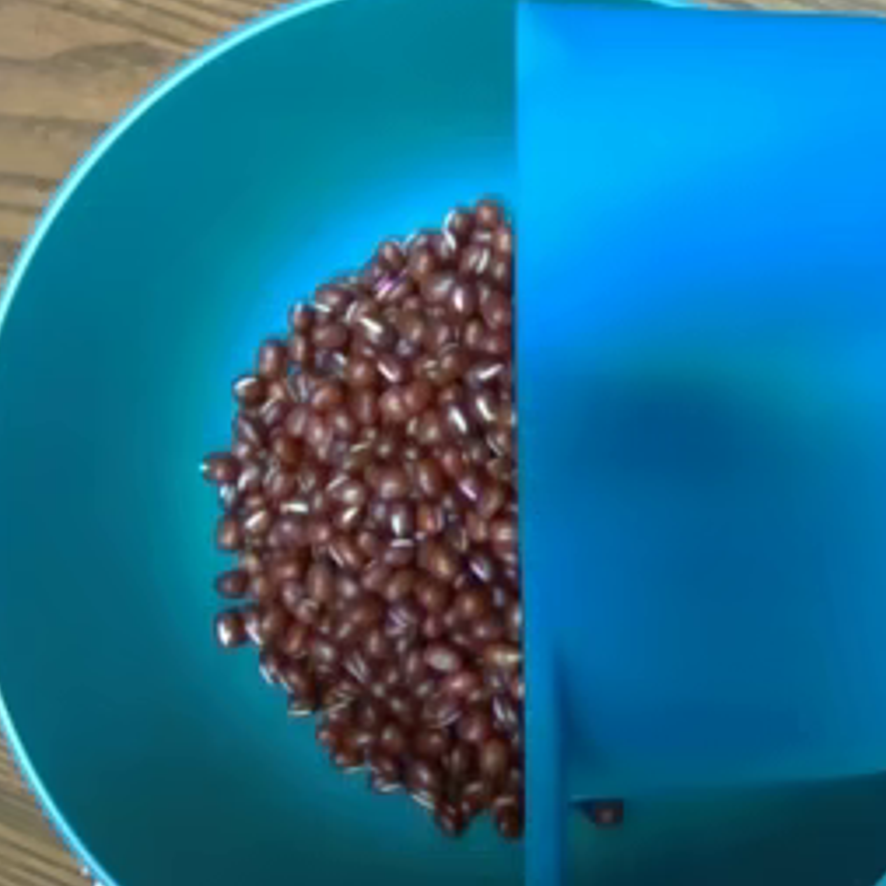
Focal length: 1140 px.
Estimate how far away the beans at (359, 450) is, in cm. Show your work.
Physical span ≈ 10.2 cm
Endpoints: (356, 270), (367, 778)
Span in pixels = √((367 - 356)² + (778 - 270)²) = 508 px
Distance = focal length · physical span / span in pixels = 1140 · 10.2 / 508 = 22.9 cm
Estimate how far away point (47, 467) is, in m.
0.19
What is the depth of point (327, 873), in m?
0.21
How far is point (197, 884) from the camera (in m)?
0.19
